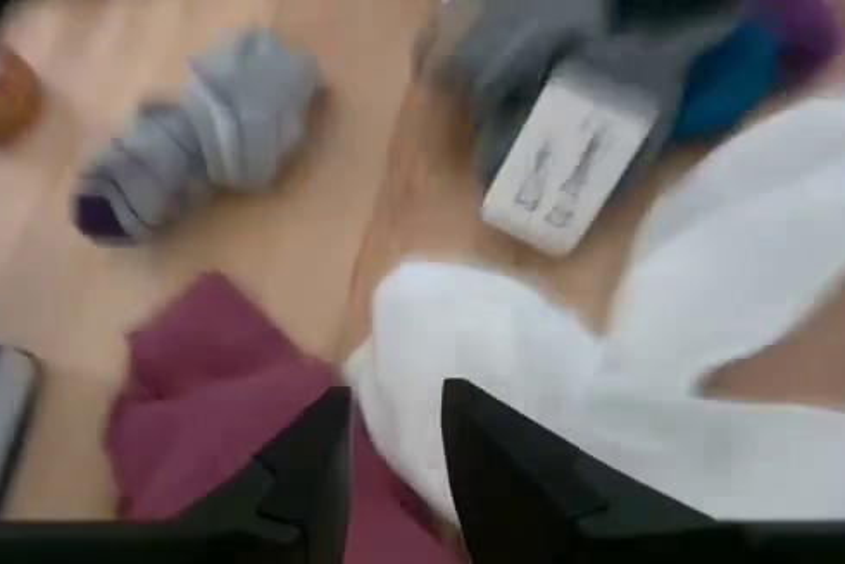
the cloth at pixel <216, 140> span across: 5 centimeters
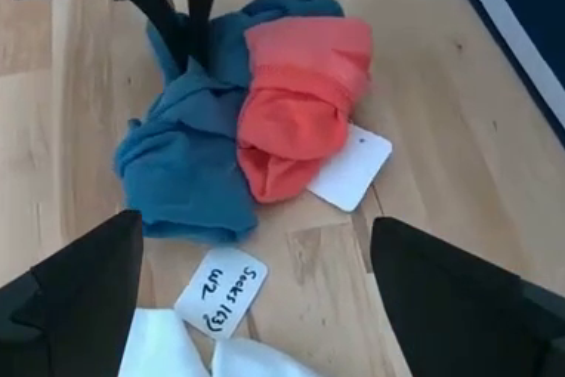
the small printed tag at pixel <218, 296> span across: 3 centimeters
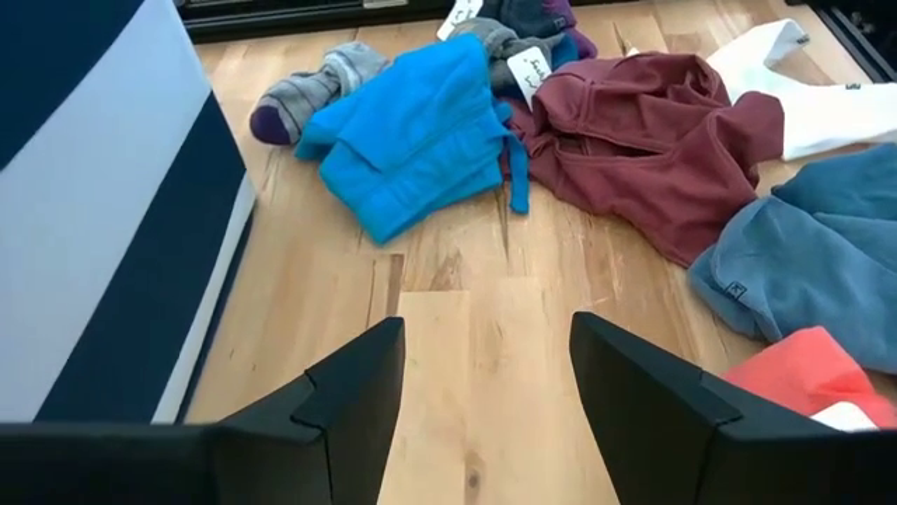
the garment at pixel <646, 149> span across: 15 centimeters
